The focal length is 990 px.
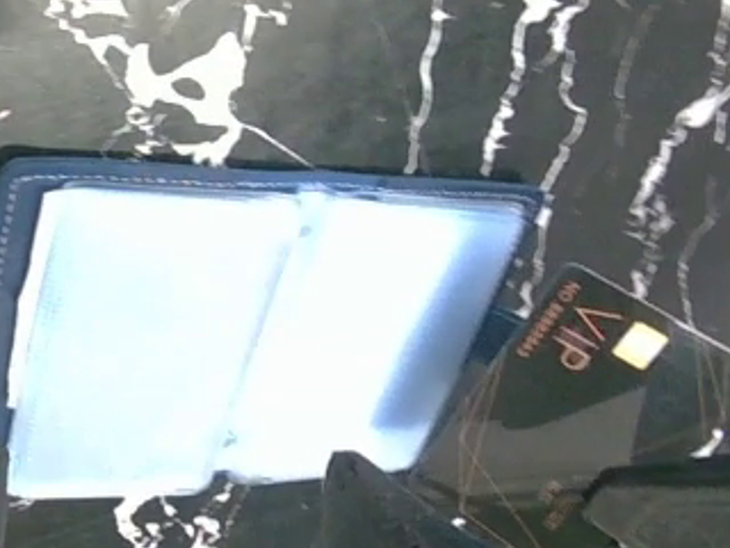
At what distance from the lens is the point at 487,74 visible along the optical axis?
0.879ft

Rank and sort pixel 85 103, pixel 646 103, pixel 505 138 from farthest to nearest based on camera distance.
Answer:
pixel 646 103 > pixel 505 138 > pixel 85 103

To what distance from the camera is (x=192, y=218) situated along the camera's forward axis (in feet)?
0.77

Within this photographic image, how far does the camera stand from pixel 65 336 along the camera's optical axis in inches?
9.16

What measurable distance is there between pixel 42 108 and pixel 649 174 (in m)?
0.19

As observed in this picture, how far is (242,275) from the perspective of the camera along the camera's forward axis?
9.76 inches

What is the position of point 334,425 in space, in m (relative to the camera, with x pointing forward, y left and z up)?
(0.300, 0.010, -0.046)

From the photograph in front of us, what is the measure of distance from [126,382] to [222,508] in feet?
0.28

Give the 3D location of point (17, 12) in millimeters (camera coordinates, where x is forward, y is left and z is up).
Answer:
(194, 70, 53)

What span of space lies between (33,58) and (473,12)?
110 mm

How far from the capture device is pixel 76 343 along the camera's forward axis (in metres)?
0.23

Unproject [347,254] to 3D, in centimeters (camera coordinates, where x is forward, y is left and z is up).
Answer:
(26.6, 0.6, 0.5)

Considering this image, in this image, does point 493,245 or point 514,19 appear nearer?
point 514,19

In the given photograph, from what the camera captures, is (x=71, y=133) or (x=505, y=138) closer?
(x=71, y=133)

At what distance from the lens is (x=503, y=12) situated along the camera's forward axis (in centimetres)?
26.0

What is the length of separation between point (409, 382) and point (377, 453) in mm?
29

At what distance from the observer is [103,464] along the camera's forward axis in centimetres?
26.0

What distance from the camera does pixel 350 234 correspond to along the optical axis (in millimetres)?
264

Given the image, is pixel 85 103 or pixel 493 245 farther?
pixel 493 245

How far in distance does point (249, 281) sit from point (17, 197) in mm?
64

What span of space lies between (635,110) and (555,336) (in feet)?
0.27

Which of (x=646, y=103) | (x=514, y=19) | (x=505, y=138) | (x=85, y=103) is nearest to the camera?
(x=85, y=103)

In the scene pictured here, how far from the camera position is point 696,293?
37.5 cm
